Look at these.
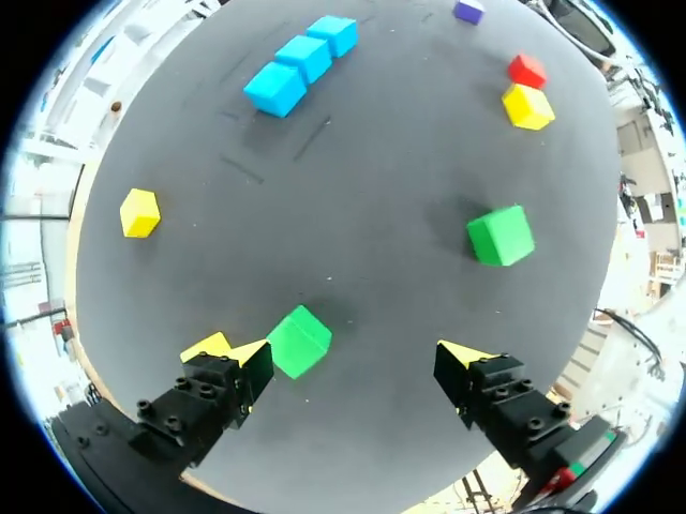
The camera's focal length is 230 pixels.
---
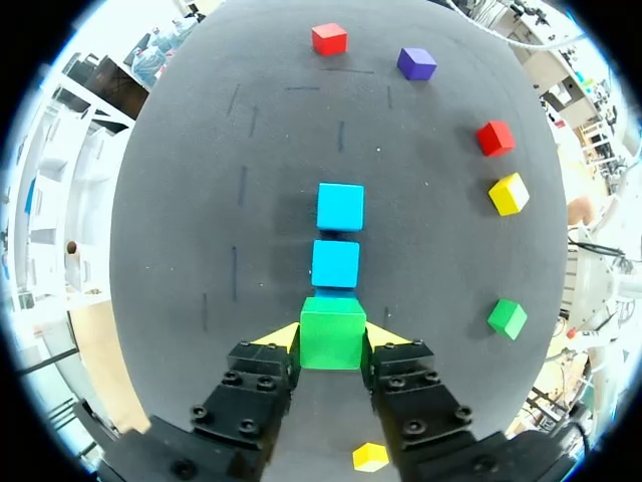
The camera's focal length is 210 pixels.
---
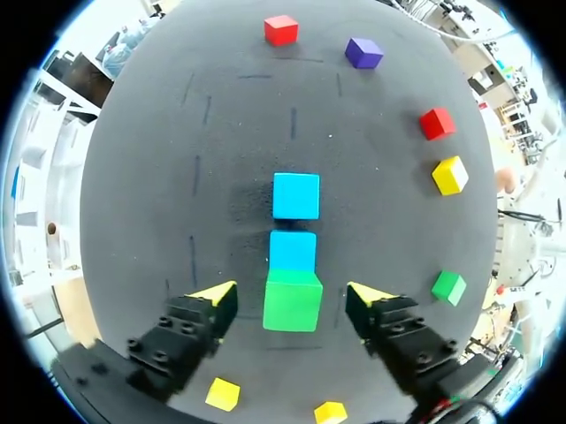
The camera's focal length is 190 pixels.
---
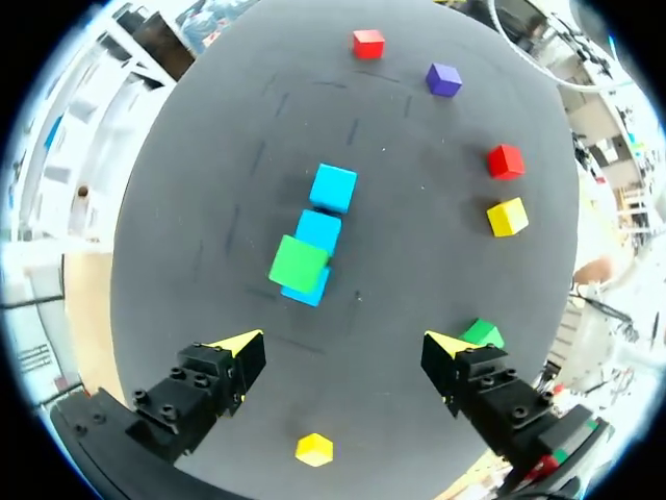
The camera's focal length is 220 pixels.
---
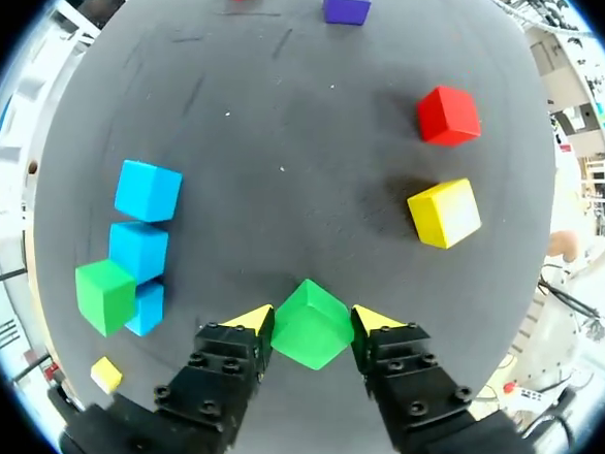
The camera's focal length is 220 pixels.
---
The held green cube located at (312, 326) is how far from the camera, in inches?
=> about 3.5 in
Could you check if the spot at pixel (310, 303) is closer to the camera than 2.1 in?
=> no
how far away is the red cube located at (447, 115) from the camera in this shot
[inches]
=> about 3.5 in
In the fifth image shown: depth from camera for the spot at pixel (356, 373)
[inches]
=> about 5.2 in
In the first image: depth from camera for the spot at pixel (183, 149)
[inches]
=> about 5.6 in
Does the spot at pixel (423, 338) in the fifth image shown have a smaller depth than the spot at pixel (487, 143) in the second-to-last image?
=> yes
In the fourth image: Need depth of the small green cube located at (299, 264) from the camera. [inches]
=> about 5.3 in
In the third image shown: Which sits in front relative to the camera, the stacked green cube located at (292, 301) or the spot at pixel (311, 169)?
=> the stacked green cube located at (292, 301)
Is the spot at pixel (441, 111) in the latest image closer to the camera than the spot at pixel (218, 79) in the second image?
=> yes
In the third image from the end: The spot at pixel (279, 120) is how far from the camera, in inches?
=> about 5.9 in
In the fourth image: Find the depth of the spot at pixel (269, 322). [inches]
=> about 7.6 in
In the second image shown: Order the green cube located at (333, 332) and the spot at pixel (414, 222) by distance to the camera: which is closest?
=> the green cube located at (333, 332)
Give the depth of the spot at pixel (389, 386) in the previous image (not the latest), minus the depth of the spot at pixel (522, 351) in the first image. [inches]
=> 2.0 in
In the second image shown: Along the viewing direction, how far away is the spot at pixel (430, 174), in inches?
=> about 6.7 in
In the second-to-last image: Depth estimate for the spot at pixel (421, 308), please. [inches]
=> about 7.6 in
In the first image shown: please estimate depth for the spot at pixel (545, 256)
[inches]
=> about 5.4 in
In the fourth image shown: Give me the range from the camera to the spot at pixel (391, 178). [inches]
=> about 7.6 in
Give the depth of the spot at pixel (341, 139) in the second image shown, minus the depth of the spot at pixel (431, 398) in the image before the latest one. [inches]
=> -1.0 in
